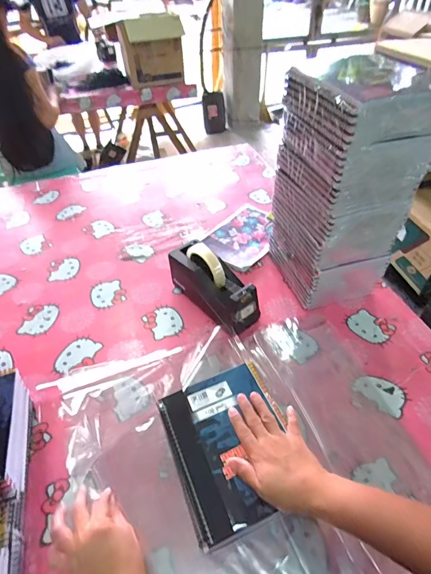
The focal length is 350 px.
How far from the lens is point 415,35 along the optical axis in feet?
6.119

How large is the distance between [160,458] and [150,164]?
98.0 cm

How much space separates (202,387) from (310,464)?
7.27 inches

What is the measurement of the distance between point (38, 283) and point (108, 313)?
0.664 ft

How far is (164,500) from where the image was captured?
0.480 m

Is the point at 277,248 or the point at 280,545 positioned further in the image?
the point at 277,248

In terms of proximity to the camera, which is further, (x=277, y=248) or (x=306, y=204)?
(x=277, y=248)

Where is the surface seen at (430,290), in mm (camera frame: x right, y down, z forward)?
(1003, 15, 1613)

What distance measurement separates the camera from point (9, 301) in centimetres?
75.0

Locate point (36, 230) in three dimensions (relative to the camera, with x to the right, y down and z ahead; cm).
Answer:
(-49.0, -15.5, 94.6)

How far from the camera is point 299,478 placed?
39.3 centimetres

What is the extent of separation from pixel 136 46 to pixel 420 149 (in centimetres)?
168.0

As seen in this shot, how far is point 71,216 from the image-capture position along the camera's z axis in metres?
0.983

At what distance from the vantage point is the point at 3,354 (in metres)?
0.651

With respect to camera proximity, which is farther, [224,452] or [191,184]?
[191,184]

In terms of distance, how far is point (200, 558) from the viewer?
17.17 inches

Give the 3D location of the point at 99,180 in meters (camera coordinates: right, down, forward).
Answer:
(-0.372, -0.343, 1.112)

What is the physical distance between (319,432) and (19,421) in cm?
43.2

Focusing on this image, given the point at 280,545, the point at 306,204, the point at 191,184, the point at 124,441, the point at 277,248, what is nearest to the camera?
the point at 280,545

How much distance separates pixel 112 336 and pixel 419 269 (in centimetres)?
151.3

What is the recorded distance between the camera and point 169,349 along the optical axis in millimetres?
652

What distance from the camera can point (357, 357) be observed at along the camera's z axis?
0.621m

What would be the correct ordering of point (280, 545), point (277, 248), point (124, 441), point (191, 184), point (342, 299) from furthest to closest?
point (191, 184)
point (277, 248)
point (342, 299)
point (124, 441)
point (280, 545)
